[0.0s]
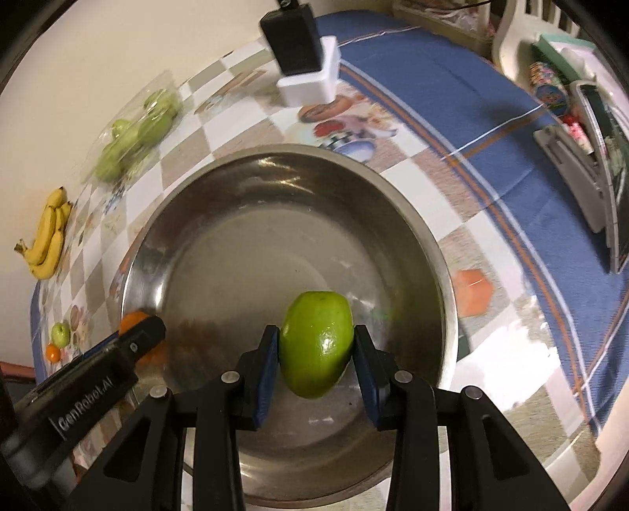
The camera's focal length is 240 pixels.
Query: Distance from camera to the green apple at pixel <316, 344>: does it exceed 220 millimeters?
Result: no
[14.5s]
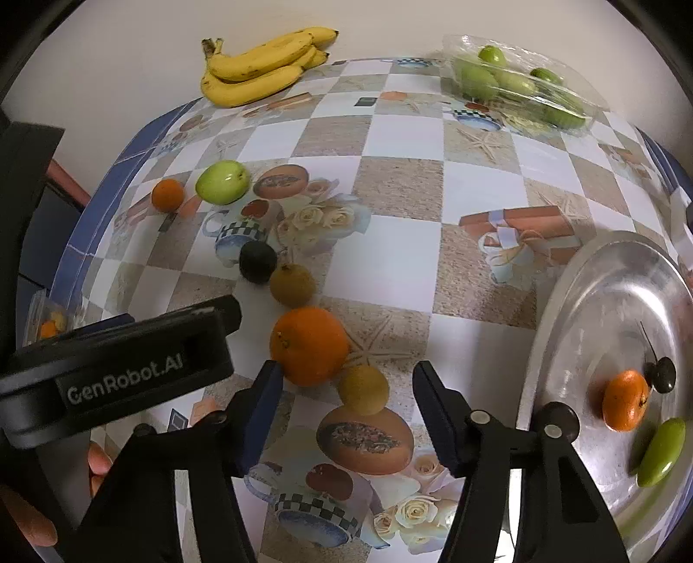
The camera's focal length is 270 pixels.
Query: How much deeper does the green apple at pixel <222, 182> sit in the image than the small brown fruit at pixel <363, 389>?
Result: 67 millimeters
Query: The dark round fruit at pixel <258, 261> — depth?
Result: 161 millimeters
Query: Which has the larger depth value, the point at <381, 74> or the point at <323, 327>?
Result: the point at <381, 74>
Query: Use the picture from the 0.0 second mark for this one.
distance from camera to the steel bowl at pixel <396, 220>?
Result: 127 millimeters
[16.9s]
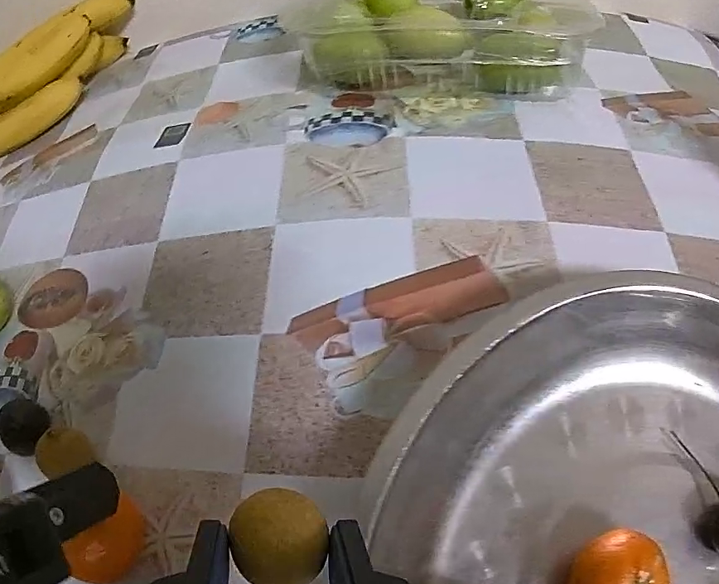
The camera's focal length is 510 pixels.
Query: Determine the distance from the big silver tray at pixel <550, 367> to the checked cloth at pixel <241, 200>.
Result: 177 millimeters
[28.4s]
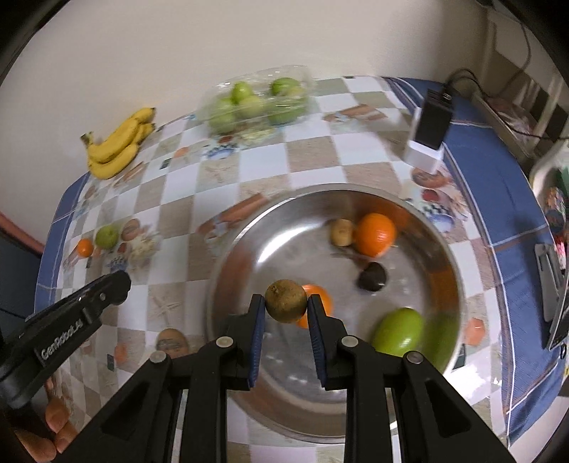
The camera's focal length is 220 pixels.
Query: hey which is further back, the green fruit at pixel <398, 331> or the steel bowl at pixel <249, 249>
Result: the steel bowl
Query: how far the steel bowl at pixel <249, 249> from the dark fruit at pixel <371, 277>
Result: 120 millimeters
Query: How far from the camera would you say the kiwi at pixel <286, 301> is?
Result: 118 millimeters
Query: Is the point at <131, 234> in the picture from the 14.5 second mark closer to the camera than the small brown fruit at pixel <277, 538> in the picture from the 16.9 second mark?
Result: no
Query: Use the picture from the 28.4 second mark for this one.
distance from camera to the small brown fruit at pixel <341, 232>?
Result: 200 millimeters
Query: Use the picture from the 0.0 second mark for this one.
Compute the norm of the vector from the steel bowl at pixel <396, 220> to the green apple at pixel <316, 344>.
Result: 79 millimeters
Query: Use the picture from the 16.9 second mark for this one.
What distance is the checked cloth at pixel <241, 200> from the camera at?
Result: 269 millimeters
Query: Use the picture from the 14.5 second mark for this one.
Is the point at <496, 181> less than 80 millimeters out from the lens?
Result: no
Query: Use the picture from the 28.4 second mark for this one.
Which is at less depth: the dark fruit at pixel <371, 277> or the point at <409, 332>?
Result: the point at <409, 332>
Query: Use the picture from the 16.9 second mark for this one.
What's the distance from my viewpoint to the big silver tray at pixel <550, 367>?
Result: 185 millimeters
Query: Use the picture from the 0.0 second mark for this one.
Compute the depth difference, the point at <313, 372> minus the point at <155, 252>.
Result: -69 millimeters
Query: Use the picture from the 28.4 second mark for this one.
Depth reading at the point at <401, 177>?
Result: 235 millimeters
